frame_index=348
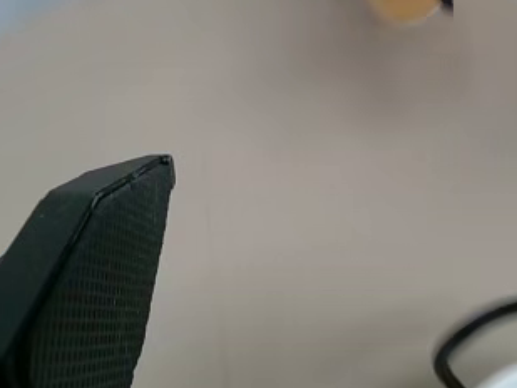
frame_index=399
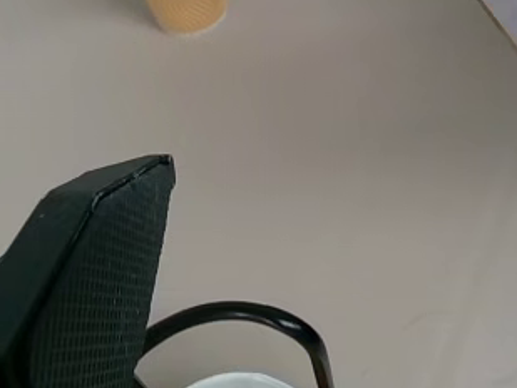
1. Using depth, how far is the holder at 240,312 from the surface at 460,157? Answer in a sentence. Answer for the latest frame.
That's roughly 8.3 in.
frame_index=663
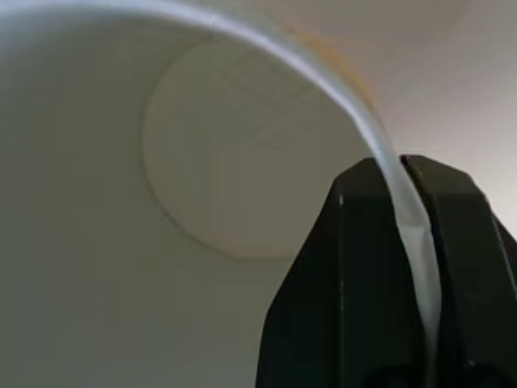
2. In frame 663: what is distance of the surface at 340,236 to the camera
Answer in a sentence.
I'd say 2.7 in.
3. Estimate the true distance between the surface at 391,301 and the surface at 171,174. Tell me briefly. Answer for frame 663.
Estimated: 3.6 in.
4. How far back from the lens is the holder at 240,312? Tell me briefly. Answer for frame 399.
7.8 in, roughly.
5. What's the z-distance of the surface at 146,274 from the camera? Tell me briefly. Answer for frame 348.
Close to 3.7 in.
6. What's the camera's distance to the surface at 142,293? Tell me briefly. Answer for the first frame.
Somewhere near 3.7 in.
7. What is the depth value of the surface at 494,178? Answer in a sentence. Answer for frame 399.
It's roughly 13.9 in from the lens.
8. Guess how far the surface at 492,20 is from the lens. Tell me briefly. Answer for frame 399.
Roughly 16.4 in.
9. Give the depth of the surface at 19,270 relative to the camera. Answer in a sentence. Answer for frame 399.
Its depth is about 2.8 in.
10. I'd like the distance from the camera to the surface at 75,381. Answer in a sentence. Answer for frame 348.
I'd estimate 2.8 in.
